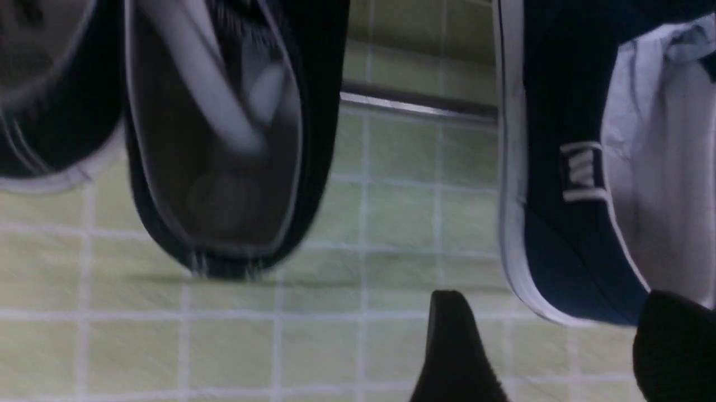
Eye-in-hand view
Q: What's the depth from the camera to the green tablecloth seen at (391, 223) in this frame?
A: About 0.306 metres.
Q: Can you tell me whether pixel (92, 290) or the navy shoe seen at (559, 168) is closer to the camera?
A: That would be the navy shoe seen at (559, 168).
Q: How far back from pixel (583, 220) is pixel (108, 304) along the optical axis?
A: Pixel (108, 304) is 0.067 metres farther back.
